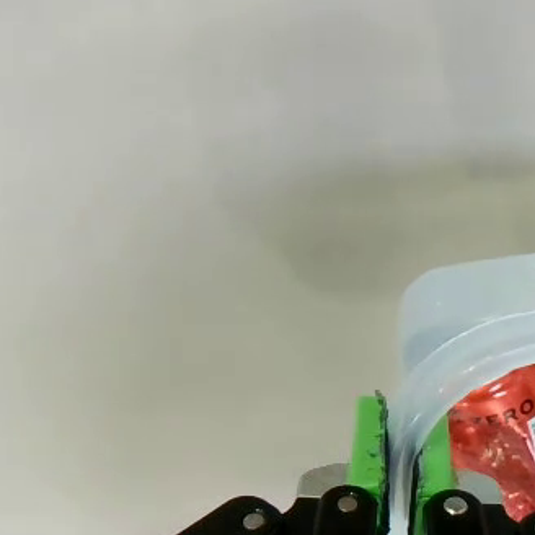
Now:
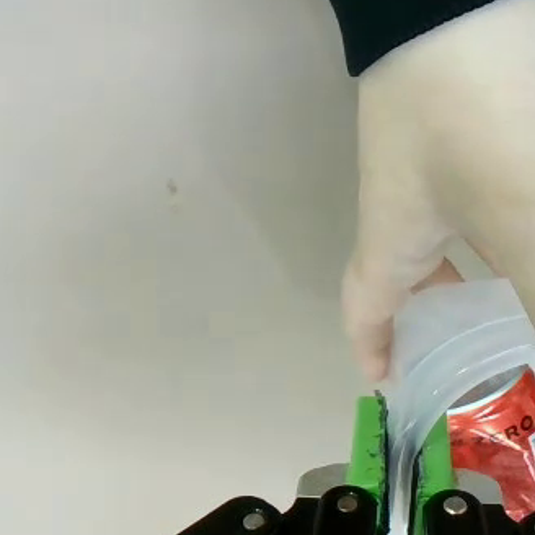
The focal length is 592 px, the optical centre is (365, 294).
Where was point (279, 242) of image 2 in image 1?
[239, 35]
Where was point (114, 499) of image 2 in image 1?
[74, 357]
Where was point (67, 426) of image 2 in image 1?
[26, 269]
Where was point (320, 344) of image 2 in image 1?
[284, 144]
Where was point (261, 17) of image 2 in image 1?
out of view
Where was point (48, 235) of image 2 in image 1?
[15, 57]
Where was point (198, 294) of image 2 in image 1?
[158, 97]
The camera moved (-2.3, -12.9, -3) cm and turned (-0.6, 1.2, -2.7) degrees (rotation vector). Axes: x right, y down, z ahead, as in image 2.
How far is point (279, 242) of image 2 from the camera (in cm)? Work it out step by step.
In image 1: (239, 35)
Lens distortion: too large to triangulate
Depth by eye ≈ 34.9 cm
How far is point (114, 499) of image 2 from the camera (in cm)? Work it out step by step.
In image 1: (74, 357)
Lens distortion: too large to triangulate
Depth by eye ≈ 41.3 cm
